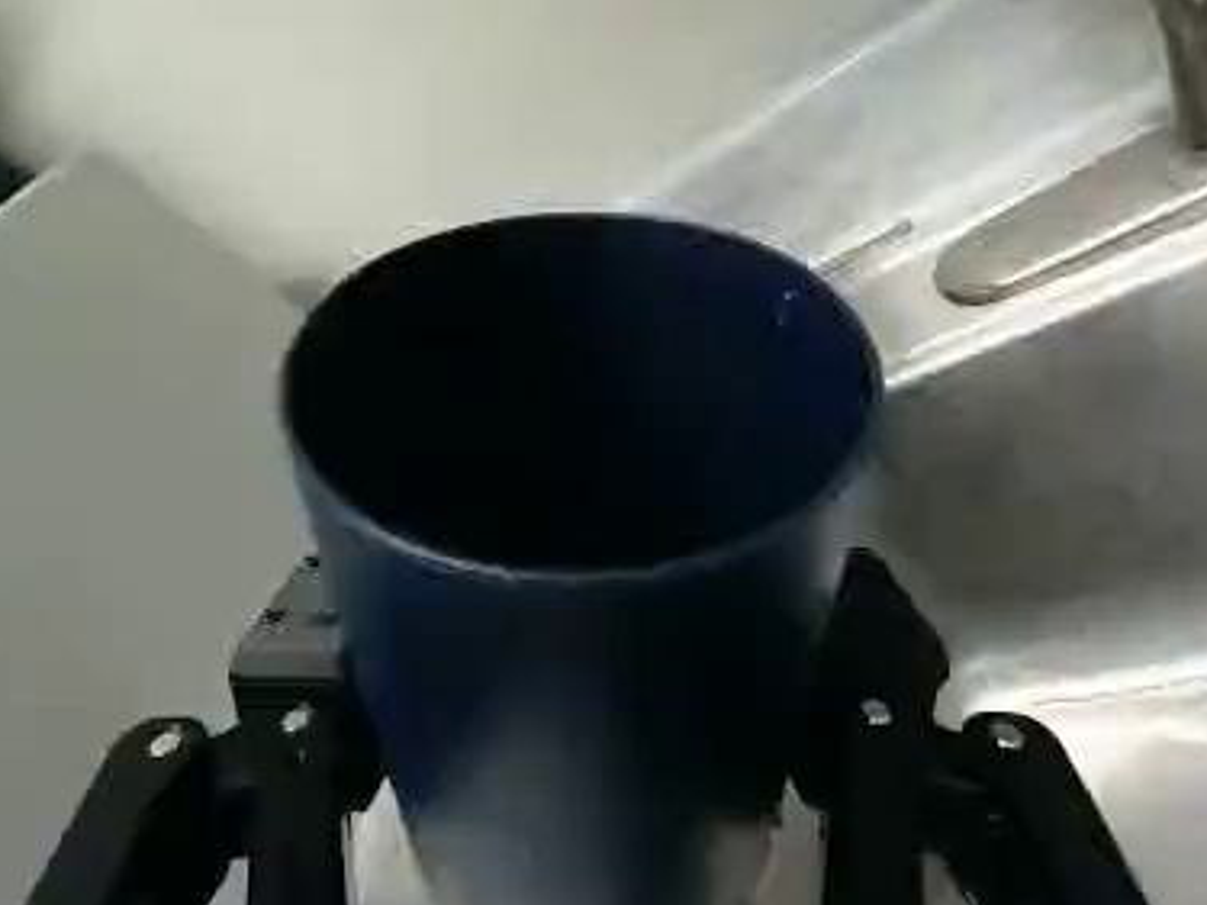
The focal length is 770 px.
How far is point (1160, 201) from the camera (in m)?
0.298
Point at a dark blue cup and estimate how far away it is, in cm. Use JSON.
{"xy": [574, 433], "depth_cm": 16.0}
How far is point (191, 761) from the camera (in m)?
0.118
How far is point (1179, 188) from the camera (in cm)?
29.4
